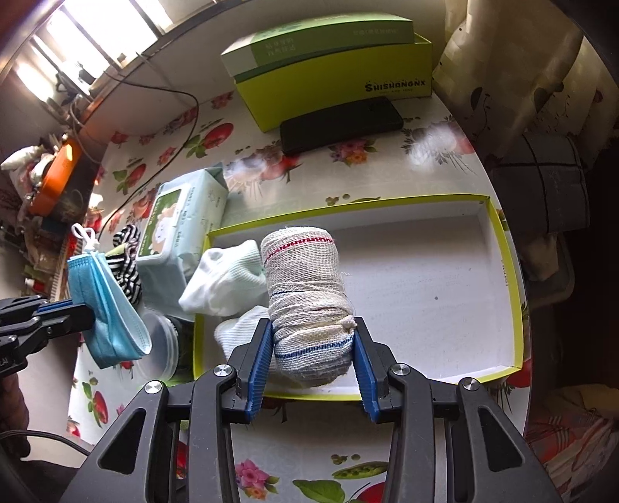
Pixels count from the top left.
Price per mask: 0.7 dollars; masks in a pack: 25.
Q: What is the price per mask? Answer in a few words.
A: 0.7 dollars
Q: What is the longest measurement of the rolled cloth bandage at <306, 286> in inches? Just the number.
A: 3.1
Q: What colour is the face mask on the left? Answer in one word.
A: Blue
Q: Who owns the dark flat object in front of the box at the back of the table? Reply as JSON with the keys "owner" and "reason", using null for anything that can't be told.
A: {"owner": null, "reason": "The photo doesn't show who owns it."}
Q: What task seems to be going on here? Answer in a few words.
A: Picking up or placing rolled cloth items
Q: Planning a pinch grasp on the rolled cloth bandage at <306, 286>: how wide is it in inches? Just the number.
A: 1.6
